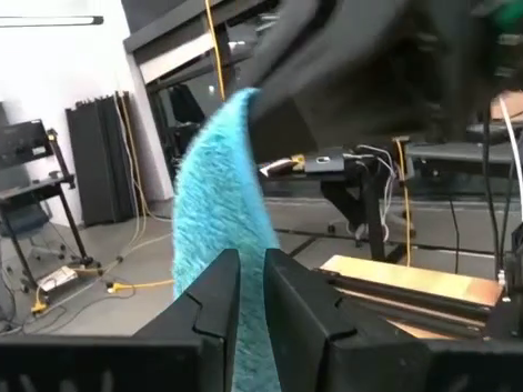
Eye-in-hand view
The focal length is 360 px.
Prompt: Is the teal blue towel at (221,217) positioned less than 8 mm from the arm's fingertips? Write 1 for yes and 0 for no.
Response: 0

